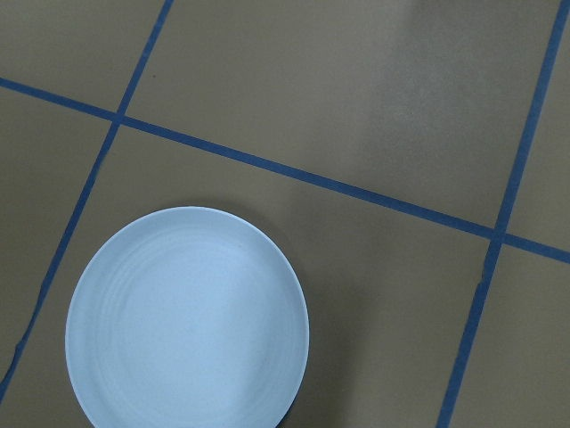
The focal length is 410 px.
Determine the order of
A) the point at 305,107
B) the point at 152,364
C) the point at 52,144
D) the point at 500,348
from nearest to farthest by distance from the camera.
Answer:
1. the point at 500,348
2. the point at 152,364
3. the point at 305,107
4. the point at 52,144

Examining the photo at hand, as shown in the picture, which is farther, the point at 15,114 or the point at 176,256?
the point at 15,114

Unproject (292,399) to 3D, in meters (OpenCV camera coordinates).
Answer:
(0.006, 0.159, 0.352)

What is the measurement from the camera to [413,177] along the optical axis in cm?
39.2

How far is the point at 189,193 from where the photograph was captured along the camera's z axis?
0.42 metres

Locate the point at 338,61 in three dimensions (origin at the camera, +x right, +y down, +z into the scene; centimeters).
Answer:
(5.4, -15.6, 42.3)

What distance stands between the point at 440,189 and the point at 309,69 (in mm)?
179

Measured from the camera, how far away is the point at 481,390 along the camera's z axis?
1.159 ft

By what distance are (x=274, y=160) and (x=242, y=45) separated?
13.5cm

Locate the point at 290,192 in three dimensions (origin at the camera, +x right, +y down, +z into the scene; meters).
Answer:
(0.005, -0.020, 0.408)

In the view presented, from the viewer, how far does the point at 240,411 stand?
37.1cm

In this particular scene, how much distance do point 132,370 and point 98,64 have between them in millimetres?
332

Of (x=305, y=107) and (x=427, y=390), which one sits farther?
(x=305, y=107)

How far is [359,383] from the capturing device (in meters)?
0.37

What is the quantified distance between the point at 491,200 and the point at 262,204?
21.5cm

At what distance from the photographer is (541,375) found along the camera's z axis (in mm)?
349

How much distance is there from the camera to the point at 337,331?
380mm

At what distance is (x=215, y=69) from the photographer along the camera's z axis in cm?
44.2

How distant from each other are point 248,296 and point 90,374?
0.17 meters

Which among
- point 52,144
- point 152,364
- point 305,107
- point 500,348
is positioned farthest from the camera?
point 52,144

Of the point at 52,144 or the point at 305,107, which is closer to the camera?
the point at 305,107

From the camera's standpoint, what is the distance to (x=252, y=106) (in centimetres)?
42.9

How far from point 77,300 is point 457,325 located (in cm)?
35.3
